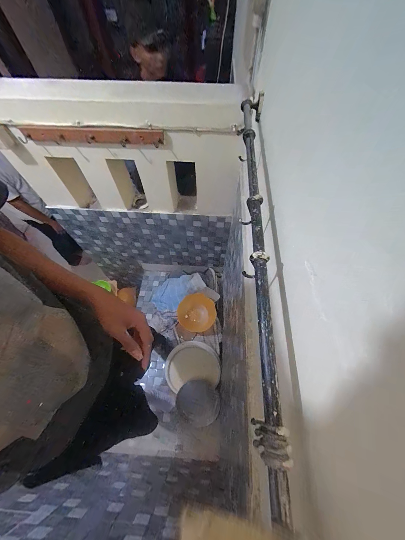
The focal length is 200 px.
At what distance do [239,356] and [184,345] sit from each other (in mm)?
313

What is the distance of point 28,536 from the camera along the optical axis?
42.4 centimetres

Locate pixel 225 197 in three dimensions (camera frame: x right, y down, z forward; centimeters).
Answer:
(10.0, -32.0, 86.7)

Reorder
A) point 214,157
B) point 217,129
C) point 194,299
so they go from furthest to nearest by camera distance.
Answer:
point 194,299, point 214,157, point 217,129

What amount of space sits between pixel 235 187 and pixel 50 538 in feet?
3.57

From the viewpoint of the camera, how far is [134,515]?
0.51 m

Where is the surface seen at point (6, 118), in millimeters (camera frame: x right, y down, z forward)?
(-646, -497, 651)

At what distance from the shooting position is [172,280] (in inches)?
54.35

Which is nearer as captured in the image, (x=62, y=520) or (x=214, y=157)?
(x=62, y=520)

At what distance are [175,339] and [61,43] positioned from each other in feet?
4.28

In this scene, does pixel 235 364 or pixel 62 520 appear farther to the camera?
pixel 235 364

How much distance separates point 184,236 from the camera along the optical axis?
3.759ft

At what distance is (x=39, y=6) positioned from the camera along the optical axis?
1.989 feet

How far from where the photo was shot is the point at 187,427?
3.350ft

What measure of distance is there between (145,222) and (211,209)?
0.36 m

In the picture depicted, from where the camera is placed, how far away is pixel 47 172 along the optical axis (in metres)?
0.82

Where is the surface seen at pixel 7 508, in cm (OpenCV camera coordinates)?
(-49.2, 60.3, 50.0)

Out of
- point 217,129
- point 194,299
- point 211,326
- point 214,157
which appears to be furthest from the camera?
point 194,299

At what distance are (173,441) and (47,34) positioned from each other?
1.72 meters

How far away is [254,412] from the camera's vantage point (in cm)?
39.2

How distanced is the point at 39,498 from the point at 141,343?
652mm

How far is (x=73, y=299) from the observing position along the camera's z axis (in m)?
0.31

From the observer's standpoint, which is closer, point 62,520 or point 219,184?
point 62,520
